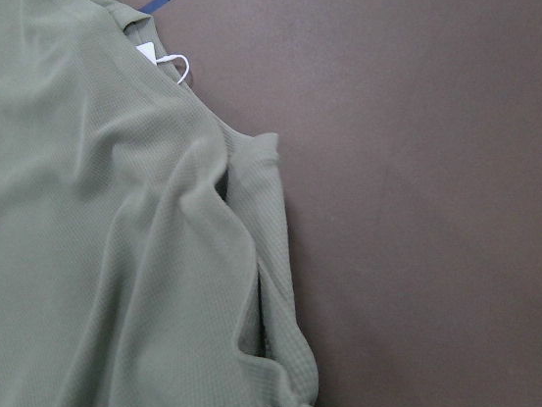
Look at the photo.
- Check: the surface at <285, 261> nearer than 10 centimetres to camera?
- no
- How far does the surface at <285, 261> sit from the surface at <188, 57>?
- Around 178 millimetres, point to point.
